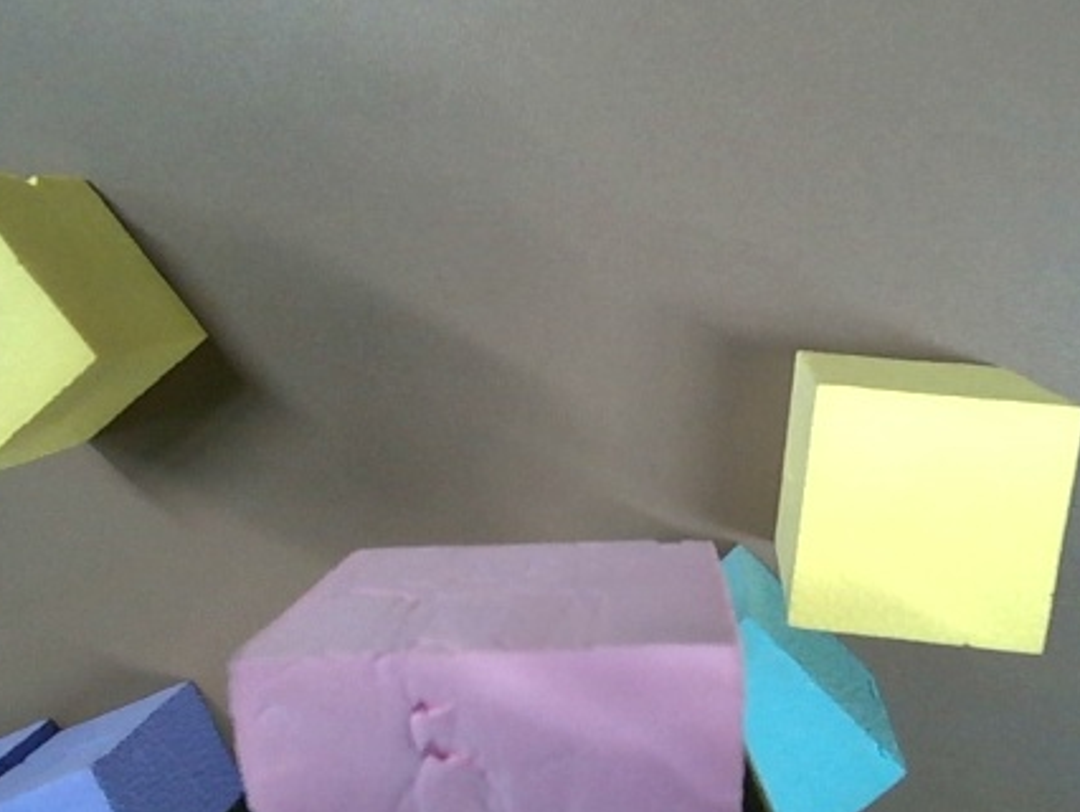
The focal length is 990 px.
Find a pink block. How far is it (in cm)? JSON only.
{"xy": [488, 737], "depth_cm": 11.3}
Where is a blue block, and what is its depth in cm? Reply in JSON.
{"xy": [827, 757], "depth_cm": 24.9}
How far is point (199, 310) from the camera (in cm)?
31.2
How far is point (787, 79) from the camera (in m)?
0.272
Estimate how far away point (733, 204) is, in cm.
28.1
